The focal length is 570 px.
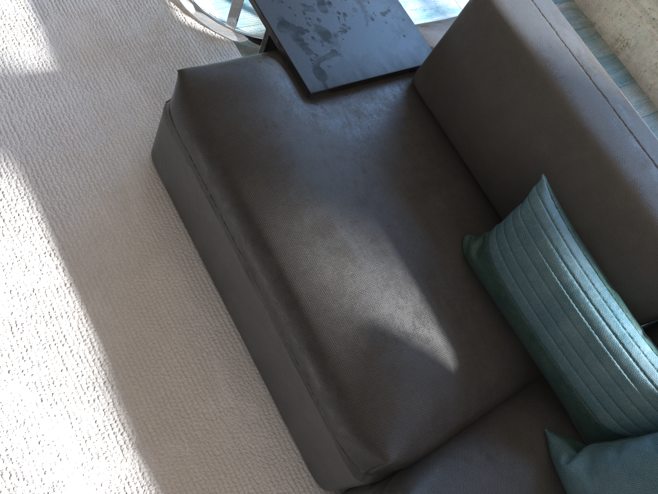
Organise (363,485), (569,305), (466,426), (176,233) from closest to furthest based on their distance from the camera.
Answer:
1. (569,305)
2. (466,426)
3. (363,485)
4. (176,233)

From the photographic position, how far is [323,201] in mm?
1212

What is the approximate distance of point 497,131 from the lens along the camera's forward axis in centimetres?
127

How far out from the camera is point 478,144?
1327 mm

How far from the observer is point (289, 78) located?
1340 millimetres

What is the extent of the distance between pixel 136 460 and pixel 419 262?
0.74 m

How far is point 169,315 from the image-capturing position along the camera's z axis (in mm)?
1387

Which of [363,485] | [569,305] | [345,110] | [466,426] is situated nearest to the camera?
[569,305]

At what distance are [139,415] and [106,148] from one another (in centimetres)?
70

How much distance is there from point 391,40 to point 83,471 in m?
1.25

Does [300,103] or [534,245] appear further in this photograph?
[300,103]

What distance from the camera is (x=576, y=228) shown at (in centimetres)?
119

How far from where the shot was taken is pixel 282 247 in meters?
1.17

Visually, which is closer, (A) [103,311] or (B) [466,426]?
(B) [466,426]

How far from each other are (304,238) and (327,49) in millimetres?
518

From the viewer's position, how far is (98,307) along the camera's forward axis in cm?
134

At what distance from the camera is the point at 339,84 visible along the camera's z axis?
1.37m

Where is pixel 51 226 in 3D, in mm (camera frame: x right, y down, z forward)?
(-674, -49, 1382)

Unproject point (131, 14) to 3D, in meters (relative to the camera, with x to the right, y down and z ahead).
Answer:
(-0.60, -0.71, 1.74)

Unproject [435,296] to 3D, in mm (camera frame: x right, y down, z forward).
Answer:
(226, 105, 1204)

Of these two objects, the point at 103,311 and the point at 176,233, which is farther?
the point at 176,233

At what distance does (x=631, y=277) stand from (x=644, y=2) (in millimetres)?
1786

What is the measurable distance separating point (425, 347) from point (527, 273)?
25 centimetres
